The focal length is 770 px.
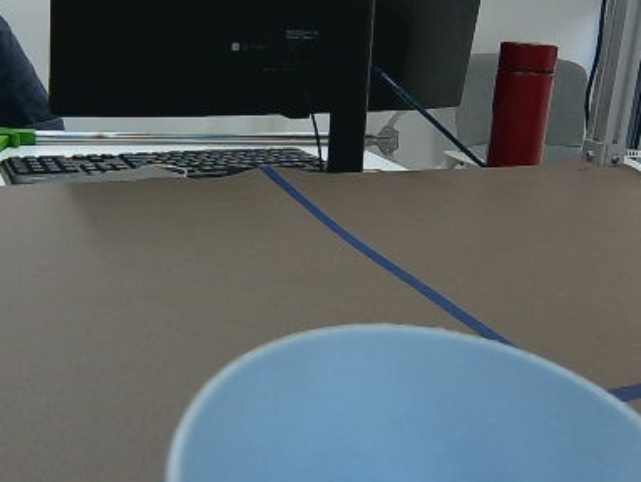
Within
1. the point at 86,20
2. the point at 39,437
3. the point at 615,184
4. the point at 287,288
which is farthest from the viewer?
the point at 615,184

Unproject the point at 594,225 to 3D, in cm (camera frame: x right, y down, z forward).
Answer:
(21.5, -1.3, 60.4)

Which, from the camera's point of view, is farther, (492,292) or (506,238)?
(506,238)

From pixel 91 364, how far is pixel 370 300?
0.156m

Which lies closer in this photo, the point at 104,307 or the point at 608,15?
the point at 104,307

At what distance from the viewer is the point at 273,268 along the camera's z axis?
463 millimetres

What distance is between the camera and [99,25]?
2.244 ft

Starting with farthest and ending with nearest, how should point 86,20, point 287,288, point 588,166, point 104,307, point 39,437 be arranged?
point 588,166
point 86,20
point 287,288
point 104,307
point 39,437

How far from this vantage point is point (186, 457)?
0.485 feet

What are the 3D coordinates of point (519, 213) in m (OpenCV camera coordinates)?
(0.160, -0.022, 0.618)

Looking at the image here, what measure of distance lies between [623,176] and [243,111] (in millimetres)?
390

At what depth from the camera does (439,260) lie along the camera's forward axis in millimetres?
497

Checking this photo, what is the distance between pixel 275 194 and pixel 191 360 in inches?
11.04

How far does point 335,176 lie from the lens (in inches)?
26.94

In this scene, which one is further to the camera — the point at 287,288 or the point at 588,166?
the point at 588,166

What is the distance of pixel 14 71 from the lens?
3.920ft

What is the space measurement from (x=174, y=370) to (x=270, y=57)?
1.684 feet

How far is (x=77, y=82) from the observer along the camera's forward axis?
691 mm

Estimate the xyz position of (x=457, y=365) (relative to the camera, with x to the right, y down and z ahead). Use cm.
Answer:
(3.3, 3.0, 18.7)

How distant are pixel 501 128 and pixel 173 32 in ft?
1.228

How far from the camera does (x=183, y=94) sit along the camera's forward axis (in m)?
0.749

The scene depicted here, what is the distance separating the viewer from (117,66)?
70.5 cm

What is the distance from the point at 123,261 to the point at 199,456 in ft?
1.037
